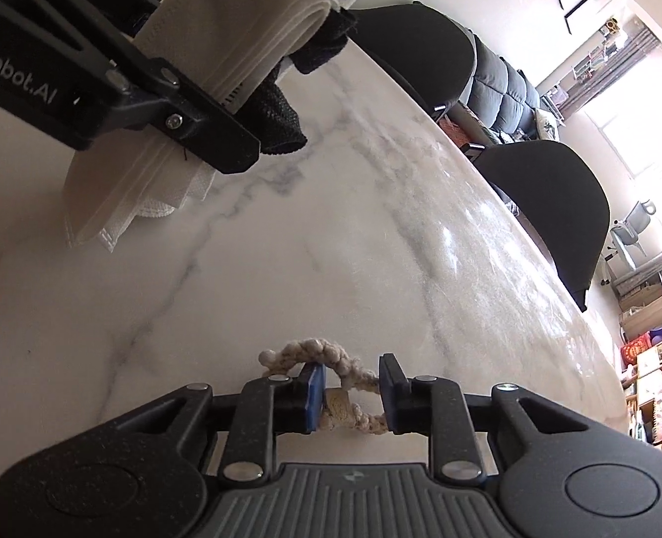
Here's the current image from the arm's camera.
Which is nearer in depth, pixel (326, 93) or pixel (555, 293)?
Pixel (326, 93).
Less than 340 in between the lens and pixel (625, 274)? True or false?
True.
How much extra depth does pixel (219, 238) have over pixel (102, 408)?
Roughly 3 in.
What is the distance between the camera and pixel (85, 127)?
Roughly 3 in.
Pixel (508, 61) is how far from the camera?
Roughly 87 in.
